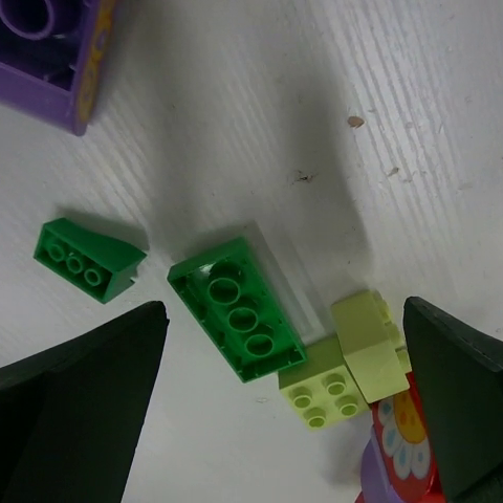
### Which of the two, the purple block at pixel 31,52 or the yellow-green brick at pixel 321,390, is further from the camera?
yellow-green brick

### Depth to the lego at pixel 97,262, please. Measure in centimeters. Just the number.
14.4

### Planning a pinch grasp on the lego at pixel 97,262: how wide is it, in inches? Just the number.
0.8

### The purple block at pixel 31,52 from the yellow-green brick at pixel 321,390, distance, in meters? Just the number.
0.159

